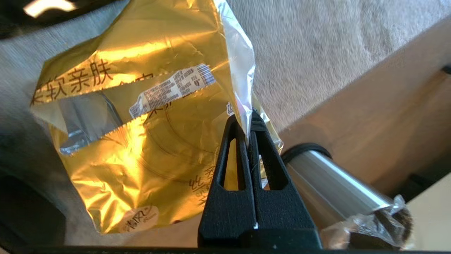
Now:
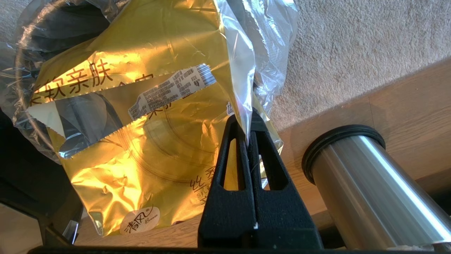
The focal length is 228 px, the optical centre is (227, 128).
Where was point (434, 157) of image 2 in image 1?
[372, 163]
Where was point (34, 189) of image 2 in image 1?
[23, 230]
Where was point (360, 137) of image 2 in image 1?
[309, 152]
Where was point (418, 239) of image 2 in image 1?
[362, 212]
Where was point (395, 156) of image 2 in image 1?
[343, 167]
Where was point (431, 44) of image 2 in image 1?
[336, 76]
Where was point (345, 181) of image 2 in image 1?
[305, 188]
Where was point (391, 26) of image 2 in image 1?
[306, 66]
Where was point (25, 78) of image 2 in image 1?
hidden
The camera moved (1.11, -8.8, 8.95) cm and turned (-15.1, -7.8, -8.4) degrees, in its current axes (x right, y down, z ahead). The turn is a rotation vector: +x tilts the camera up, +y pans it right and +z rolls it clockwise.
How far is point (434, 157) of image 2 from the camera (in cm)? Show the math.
Same point in image 1: (372, 163)
Lens distortion: small
With the camera's turn undone = (372, 163) rotated by (15.1, 7.8, 8.4) degrees = (414, 128)
Parallax in y = 128 − 157 = -29 px
Pixels from centre = 128 − 128 = 0 px
Depth = (focal length × move down − pixels from centre × move ahead) ÷ parallax = (228 × (-8.8) − 0 × 8.95) ÷ (-29) = (-2006.4 − 0) ÷ (-29) = -2006.4 ÷ (-29) = 69.2 cm
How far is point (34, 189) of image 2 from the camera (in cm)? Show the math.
Same point in image 1: (23, 230)
Lens distortion: small
With the camera's turn undone = (23, 230) rotated by (15.1, 7.8, 8.4) degrees = (76, 135)
Parallax in y = 135 − 189 = -54 px
Pixels from centre = 135 − 128 = 7 px
Depth = (focal length × move down − pixels from centre × move ahead) ÷ parallax = (228 × (-8.8) − 7 × 8.95) ÷ (-54) = (-2006.4 − 62.65) ÷ (-54) = -2069.05 ÷ (-54) = 38.3 cm
